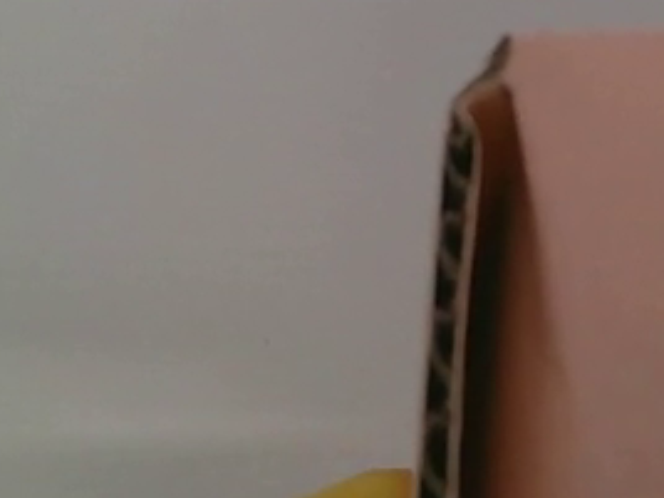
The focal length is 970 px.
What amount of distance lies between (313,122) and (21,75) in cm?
6.9

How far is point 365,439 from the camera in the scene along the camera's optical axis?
0.705ft

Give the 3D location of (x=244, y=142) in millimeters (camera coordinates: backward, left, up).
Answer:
(-230, 20, 25)

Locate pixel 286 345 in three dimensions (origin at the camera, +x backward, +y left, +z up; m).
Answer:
(-0.219, 0.010, -0.021)

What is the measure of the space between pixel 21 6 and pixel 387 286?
0.361 feet

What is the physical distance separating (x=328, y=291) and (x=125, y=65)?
0.238ft

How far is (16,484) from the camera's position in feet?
0.68

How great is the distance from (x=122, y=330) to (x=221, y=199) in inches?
1.43

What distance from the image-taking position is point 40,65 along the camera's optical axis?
9.09 inches

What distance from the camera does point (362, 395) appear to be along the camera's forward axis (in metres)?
0.22

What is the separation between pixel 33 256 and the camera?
220mm

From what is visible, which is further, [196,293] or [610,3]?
[610,3]

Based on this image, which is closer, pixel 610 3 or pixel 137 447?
pixel 137 447

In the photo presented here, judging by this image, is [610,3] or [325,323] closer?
[325,323]

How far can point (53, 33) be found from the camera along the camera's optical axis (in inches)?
9.17

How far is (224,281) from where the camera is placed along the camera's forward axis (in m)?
0.22

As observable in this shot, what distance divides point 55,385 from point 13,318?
17 millimetres

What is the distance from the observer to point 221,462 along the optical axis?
21.2 cm

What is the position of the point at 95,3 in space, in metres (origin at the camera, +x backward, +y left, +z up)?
(-0.236, 0.057, 0.059)

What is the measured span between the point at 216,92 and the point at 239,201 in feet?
0.09

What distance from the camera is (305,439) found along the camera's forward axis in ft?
0.70
